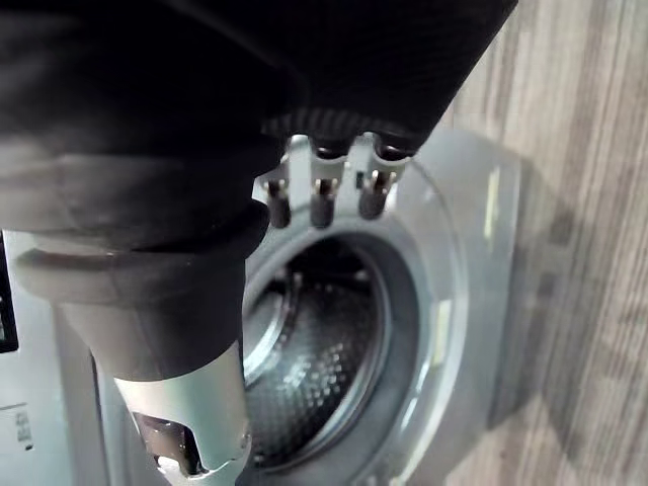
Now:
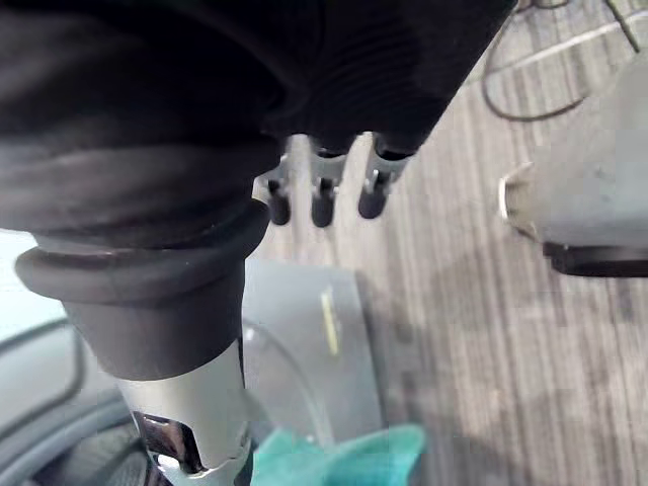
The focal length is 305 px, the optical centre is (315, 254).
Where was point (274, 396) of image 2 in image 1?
[423, 273]
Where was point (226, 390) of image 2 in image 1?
on the gripper
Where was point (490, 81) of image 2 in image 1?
out of view
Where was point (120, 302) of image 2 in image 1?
on the gripper
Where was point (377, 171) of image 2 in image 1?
on the gripper
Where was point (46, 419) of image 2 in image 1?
[285, 238]
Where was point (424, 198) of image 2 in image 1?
[616, 97]
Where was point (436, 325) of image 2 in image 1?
[583, 246]
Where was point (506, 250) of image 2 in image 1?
out of view
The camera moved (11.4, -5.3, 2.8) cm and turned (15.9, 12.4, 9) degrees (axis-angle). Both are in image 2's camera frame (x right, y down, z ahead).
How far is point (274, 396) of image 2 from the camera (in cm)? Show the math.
In image 1: (423, 273)
Lens distortion: small
Corrected for the turn = (423, 273) rotated by (-15.9, -12.4, -9) degrees = (365, 346)
Disparity in x = 365 - 274 = 91 px
Pixels from centre = 365 - 315 = 50 px
Depth = (focal length * move right - pixels from centre * move ahead) / disparity = (305 * 11.4 - 50 * 2.8) / 91 = (3477 - 140) / 91 = 3337 / 91 = 36.7 cm
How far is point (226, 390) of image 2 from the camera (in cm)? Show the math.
In image 1: it moves with the camera, so can't triangulate
Depth by eye ≈ 8.3 cm
